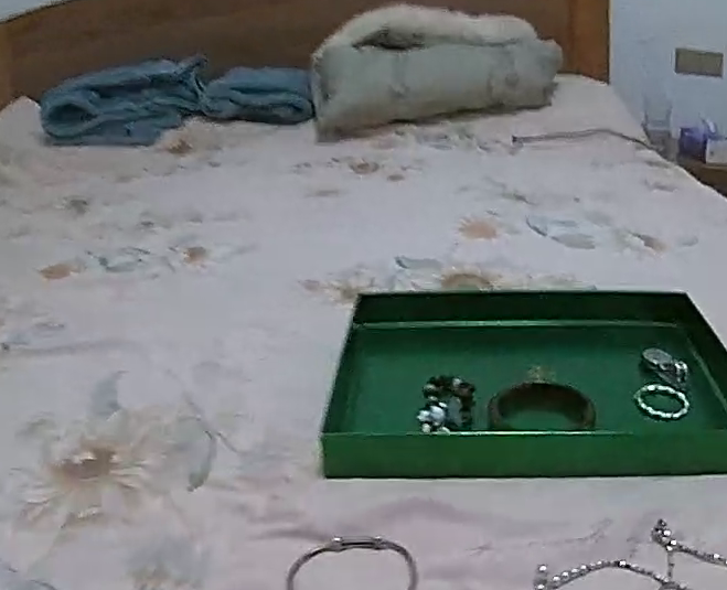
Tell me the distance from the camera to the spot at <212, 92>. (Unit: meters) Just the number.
1.6

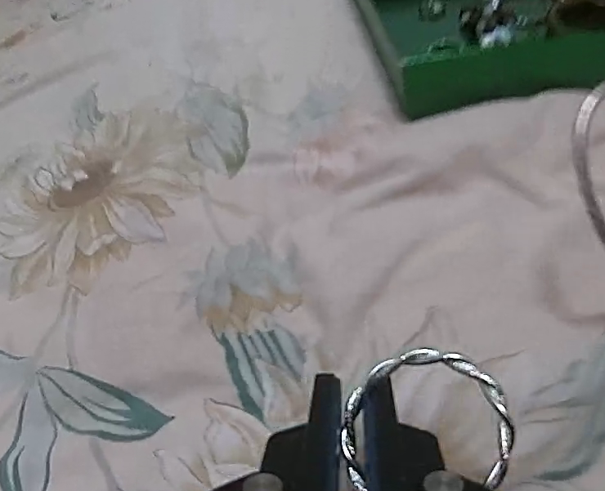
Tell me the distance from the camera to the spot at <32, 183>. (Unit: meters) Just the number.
0.3

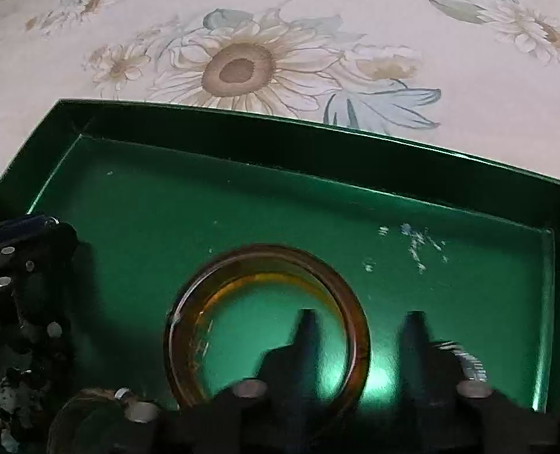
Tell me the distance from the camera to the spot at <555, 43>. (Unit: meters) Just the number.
0.2

